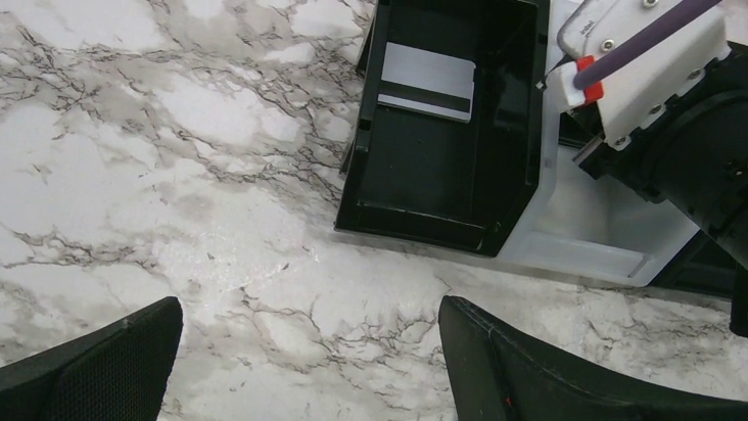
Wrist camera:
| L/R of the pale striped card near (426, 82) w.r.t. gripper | right |
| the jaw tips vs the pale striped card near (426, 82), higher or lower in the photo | lower |
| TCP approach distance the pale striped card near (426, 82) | 25.5cm |
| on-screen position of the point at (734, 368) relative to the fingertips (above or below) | below |
